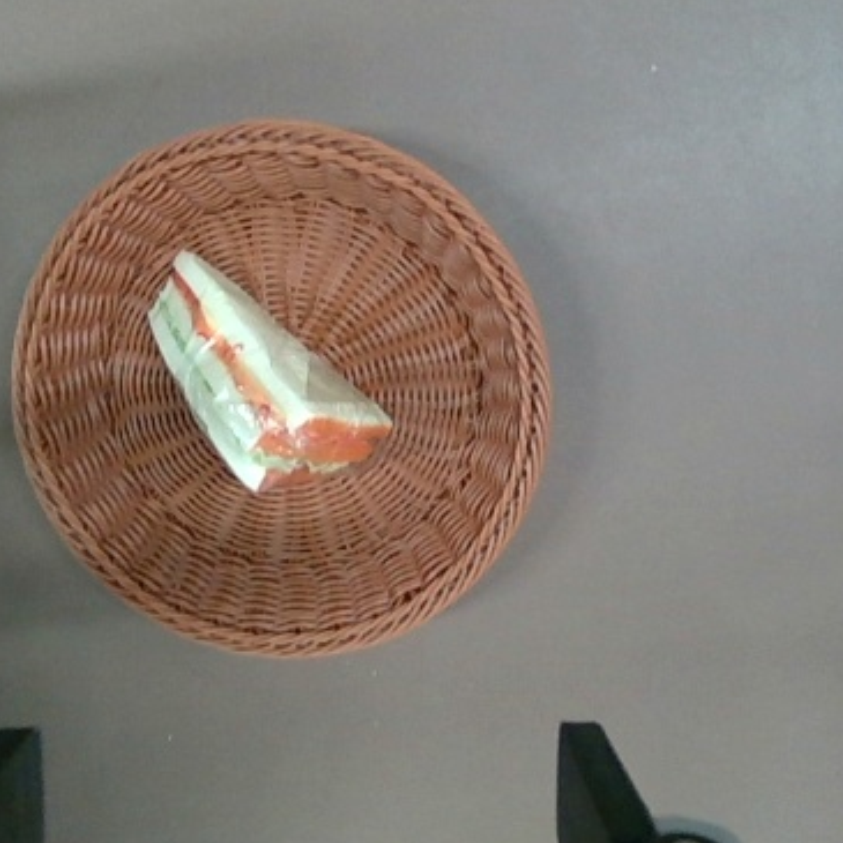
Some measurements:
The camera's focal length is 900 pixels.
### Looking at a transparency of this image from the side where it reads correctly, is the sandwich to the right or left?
left

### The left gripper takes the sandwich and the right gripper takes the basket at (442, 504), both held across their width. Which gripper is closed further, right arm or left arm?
left arm

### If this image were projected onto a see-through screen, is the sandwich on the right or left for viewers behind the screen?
right

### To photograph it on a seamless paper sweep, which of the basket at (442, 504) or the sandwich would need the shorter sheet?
the sandwich

